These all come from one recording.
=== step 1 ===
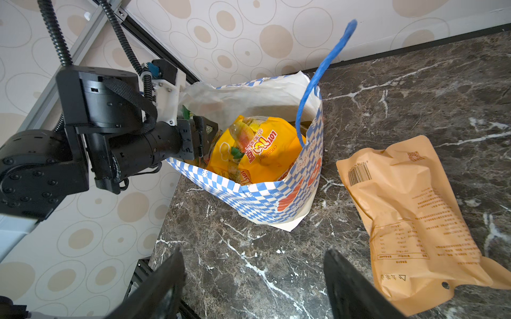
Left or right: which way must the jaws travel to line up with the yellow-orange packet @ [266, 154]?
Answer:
Right
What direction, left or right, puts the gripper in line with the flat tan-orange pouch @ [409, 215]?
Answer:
Right
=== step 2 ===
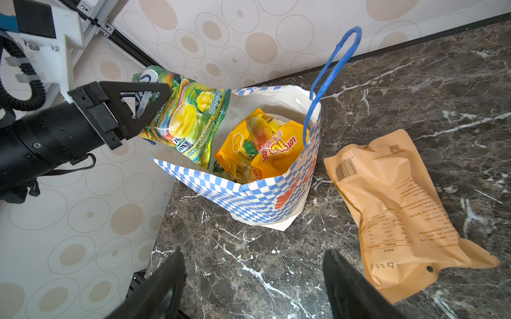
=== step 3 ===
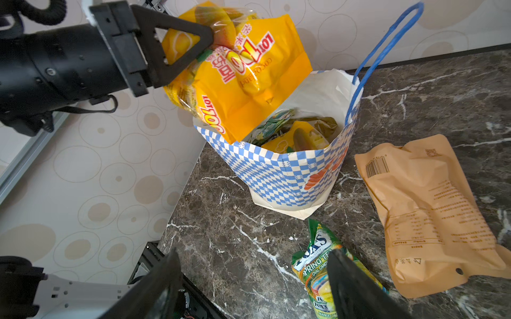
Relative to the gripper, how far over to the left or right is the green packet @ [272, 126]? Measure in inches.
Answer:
Right 1.8 in
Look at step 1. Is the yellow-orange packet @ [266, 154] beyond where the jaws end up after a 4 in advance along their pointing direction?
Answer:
Yes
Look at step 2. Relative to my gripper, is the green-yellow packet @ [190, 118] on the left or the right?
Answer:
Left
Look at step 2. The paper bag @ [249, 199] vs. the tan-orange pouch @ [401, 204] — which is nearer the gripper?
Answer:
The paper bag
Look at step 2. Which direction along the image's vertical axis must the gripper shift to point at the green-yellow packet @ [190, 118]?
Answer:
Up
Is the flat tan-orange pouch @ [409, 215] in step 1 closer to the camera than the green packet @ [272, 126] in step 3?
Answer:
Yes
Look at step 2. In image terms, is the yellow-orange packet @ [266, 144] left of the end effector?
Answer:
No
